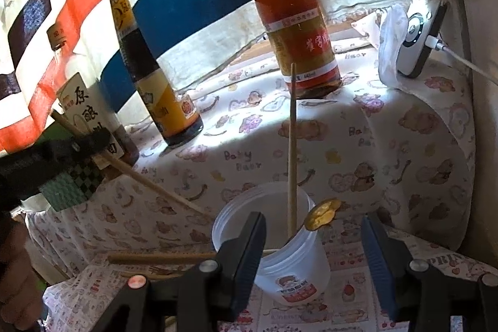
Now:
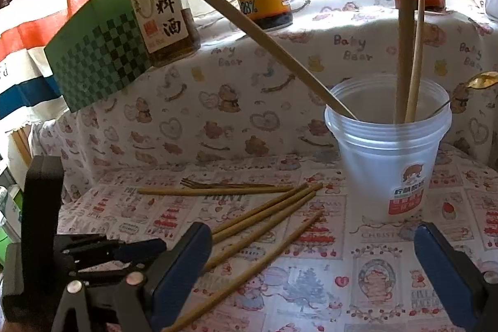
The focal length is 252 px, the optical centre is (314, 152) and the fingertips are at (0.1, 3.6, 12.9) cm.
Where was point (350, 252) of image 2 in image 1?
[262, 331]
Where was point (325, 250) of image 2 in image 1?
[245, 329]
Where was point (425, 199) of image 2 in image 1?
[328, 282]
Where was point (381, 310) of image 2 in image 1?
out of view
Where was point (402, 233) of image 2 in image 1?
[303, 315]
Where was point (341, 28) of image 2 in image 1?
[228, 143]
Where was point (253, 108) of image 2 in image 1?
[185, 212]
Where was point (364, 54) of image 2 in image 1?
[253, 163]
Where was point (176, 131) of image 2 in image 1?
[136, 228]
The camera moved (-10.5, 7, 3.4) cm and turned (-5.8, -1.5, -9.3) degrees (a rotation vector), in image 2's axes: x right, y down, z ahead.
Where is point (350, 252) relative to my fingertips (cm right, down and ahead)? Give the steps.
In image 1: (262, 331)
Lens distortion: too large to triangulate
Depth by eye ≈ 19.3 cm
Right of the camera ≈ 3.0 cm
Down from the camera ≈ 8.1 cm
Offset = (right, down, depth) - fingertips = (3.0, 8.1, 19.3) - (0.1, 3.6, 12.9) = (2.9, 4.5, 6.4) cm
Would closing now pinch that exact spot? no
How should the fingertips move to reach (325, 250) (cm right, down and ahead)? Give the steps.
In image 1: (245, 329)
Lens distortion: too large to triangulate
Depth by eye ≈ 19.9 cm
Right of the camera ≈ 0.9 cm
Down from the camera ≈ 8.2 cm
Offset = (right, down, depth) - fingertips = (0.9, 8.2, 19.9) - (0.1, 3.6, 12.9) = (0.8, 4.6, 7.0) cm
Would closing now pinch that exact spot? no
